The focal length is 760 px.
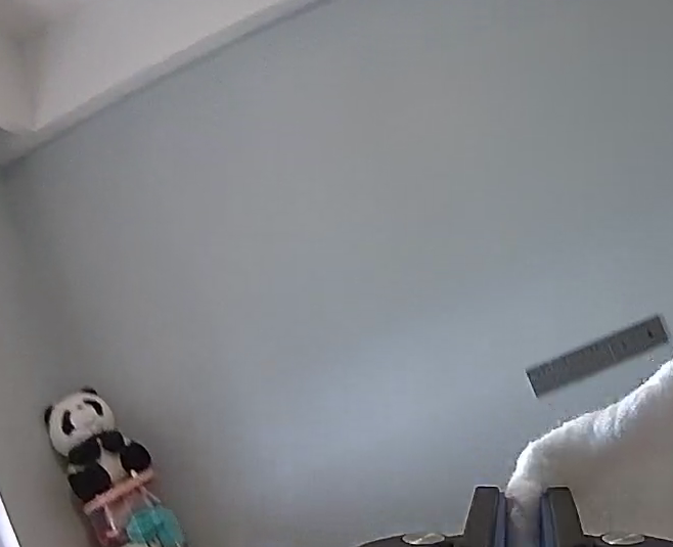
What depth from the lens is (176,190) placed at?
2330 millimetres

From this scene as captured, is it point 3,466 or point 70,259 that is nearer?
point 3,466

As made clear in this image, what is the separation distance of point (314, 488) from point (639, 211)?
1.227m

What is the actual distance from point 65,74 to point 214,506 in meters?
1.448

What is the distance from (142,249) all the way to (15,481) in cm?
79.6

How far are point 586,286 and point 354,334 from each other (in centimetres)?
67.1

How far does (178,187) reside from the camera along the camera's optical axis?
232.9 centimetres

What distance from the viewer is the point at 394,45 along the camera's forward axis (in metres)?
2.230

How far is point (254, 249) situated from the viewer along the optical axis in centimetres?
225.4

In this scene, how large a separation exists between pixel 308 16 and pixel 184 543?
5.407ft

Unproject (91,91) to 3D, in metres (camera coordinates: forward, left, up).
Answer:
(2.341, 0.815, 0.582)

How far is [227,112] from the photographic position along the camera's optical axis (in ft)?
7.612

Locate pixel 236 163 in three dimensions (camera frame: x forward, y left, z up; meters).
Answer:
(2.296, 0.310, 0.333)

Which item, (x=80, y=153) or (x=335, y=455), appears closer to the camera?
(x=335, y=455)

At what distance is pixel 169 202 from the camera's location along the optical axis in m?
2.331

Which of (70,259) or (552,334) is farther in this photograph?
(70,259)

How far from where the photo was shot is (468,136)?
2.153 metres

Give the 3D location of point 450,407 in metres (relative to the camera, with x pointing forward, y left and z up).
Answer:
(2.086, -0.314, -0.373)

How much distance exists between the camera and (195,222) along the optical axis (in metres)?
2.304

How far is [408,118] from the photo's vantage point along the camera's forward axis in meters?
2.197

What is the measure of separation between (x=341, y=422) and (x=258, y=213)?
65.8cm
